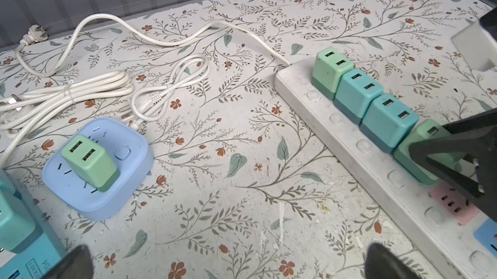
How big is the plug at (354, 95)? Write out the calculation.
Actual size ~ 4.8 cm
Endpoints: (342, 112), (368, 76)
Apparent size = sqrt((368 - 342)**2 + (112 - 76)**2) = 44 px
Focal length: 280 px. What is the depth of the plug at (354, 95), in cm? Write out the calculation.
Depth = focal length * actual size / apparent size = 280 * 4.8 / 44 = 30.5 cm
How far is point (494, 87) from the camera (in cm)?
38.9
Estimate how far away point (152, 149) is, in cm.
35.0
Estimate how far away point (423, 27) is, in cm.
47.8
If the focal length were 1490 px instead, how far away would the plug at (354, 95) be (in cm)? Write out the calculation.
Depth = focal length * actual size / apparent size = 1490 * 4.8 / 44 = 162.5 cm
